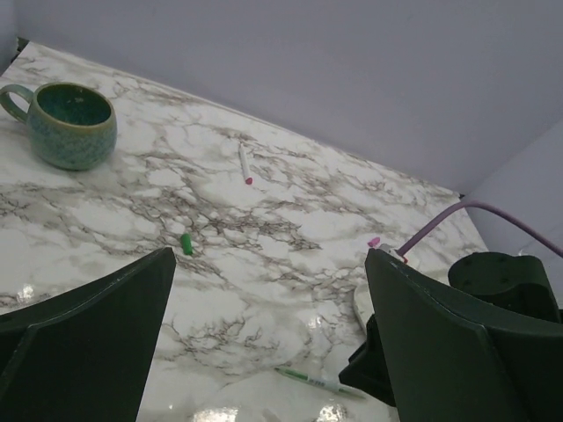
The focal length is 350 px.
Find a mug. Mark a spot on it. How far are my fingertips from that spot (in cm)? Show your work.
Where the fingertips would meet: at (269, 258), depth ≈ 14.9 cm
Mug: at (57, 125), depth ≈ 42.1 cm
Ahead = object depth − fingertip depth = 42.1 − 14.9 = 27.2 cm
Right of the fingertips ≈ -27.3 cm
Down from the fingertips ≈ -13.0 cm
Total distance = √(ahead² + right² + down²) = √(27.2² + (-27.3)² + (-13.0)²) = 40.7 cm
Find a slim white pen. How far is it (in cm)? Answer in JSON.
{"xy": [241, 149], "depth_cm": 69.1}
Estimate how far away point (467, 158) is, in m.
0.966
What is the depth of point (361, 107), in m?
0.806
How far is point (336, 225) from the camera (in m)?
0.682
